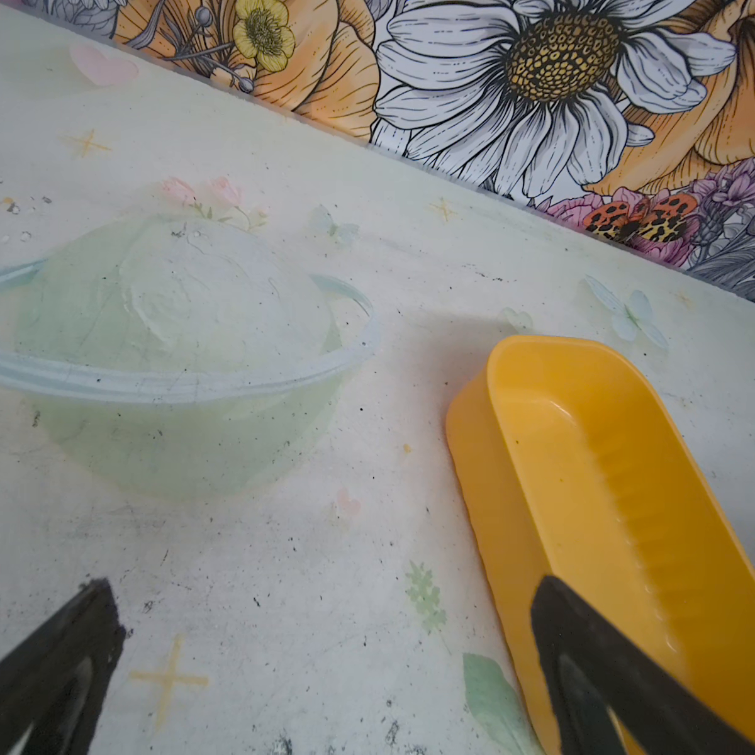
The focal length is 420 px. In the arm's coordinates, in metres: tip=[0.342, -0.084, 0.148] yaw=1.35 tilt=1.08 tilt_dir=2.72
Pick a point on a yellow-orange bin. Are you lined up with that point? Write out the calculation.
Yellow-orange bin: pixel (587, 494)
Going straight down, the gripper lands at: (222, 640)
Gap right in the picture ≈ 0.274 m
Gap up in the picture ≈ 0.092 m
Picture right, in the arm's axes = (cos(yaw), sin(yaw)) = (cos(1.35), sin(1.35)) = (0.219, 0.976)
Picture up, in the arm's axes = (-sin(yaw), cos(yaw)) = (-0.976, 0.219)
Move = gap right × picture right + gap up × picture up = 0.274 × (0.219, 0.976) + 0.092 × (-0.976, 0.219) = (-0.030, 0.288) m
Target = tip + move = (0.342, -0.084) + (-0.030, 0.288) = (0.312, 0.204) m
Length of the move = √((-0.030)² + 0.288²) = 0.290 m
Lined up (within 0.02 m)? 0.290 ≥ 0.02, so no
